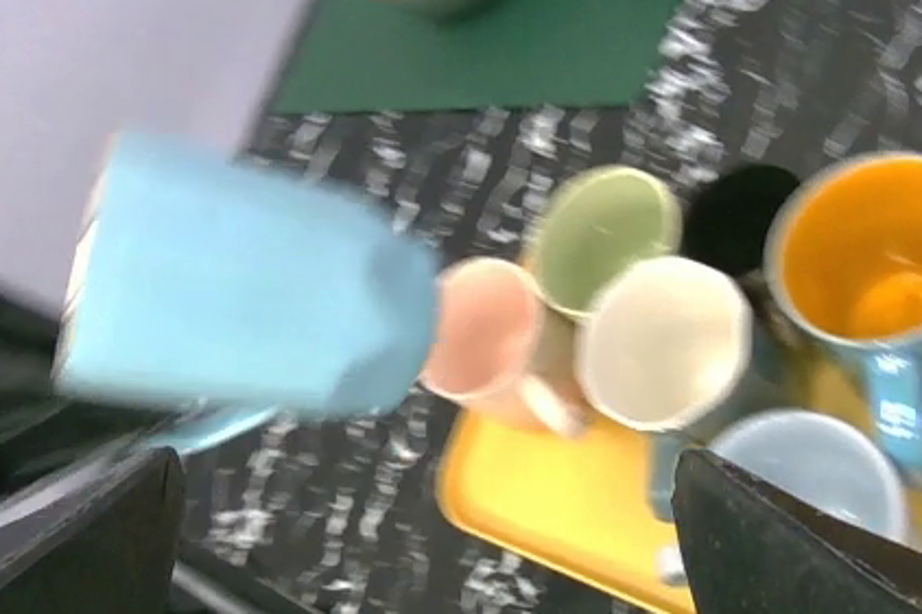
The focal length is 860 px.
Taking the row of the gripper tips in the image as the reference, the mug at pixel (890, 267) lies above it.
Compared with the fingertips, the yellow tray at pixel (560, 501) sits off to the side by 7.9 cm to the right.
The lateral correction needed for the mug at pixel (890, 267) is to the right.
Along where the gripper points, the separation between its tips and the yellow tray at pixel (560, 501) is 18.5 cm.
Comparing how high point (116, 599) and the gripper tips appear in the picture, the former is lower.
